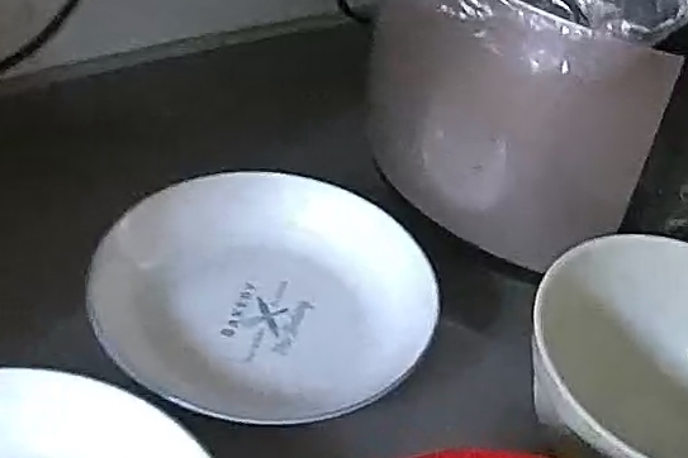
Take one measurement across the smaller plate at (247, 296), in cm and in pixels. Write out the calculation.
True span: about 18.1 cm
Opposite edges: (87, 288), (438, 307)
Apparent span = sqrt((438 - 87)^2 + (307 - 288)^2) = 352 px
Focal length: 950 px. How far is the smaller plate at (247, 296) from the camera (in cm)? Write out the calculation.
Depth = focal length * true span / apparent span = 950 * 18.1 / 352 = 48.8 cm
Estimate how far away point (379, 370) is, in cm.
47.2
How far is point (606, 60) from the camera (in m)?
0.411
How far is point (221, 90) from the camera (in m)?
0.628
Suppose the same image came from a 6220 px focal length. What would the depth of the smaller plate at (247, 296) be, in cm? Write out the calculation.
Depth = focal length * true span / apparent span = 6220 * 18.1 / 352 = 319.8 cm
